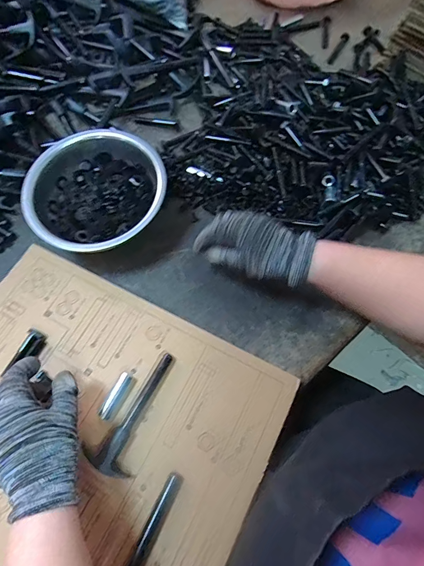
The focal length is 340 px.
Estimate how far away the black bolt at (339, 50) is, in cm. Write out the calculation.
Opposite edges: (347, 33), (329, 65)
Physical size ≈ 6.6 cm
Apparent size = √((347 − 329)² + (65 − 33)²) = 37 px
Distance = focal length × physical size / apparent size = 340 × 6.6 / 37 = 60.6 cm
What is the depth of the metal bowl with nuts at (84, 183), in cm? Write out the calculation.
Opposite edges: (21, 190), (166, 190)
Physical size ≈ 18.7 cm
Apparent size = 166 − 21 = 145 px
Distance = focal length × physical size / apparent size = 340 × 18.7 / 145 = 43.8 cm
